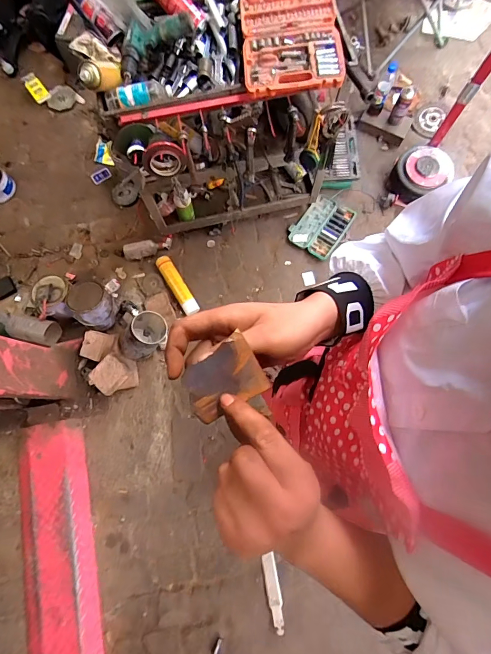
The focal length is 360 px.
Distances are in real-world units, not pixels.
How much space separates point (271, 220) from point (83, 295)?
2.901ft

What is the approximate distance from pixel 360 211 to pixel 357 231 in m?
0.087

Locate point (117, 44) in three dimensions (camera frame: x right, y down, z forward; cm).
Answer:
(-34.7, -76.7, 97.2)

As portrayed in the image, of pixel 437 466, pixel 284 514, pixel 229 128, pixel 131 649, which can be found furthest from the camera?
pixel 131 649

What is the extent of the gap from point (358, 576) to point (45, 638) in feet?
5.107

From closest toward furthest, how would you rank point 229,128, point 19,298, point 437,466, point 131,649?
1. point 437,466
2. point 229,128
3. point 131,649
4. point 19,298

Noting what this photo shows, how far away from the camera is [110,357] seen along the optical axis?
4.639ft

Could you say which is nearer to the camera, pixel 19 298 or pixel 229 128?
pixel 229 128

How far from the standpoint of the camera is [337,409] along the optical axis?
1.277ft

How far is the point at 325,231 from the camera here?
1.614 metres

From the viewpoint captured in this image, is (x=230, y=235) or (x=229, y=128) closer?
(x=229, y=128)

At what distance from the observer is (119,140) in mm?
925

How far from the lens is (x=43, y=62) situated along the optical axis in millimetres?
1780

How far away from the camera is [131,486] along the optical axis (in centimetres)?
141.9

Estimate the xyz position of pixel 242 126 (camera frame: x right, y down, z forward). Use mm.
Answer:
(-7, -526, 936)

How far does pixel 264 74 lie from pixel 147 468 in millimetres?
1383

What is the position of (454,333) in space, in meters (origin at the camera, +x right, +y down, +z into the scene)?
(0.150, 0.005, 0.256)

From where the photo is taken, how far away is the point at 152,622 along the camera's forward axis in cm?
132.8

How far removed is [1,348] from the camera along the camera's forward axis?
1.044m

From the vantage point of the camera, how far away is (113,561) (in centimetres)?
136.8

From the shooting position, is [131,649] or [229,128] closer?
[229,128]

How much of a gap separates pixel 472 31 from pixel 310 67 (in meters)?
1.659

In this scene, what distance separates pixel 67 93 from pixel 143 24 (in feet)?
3.401
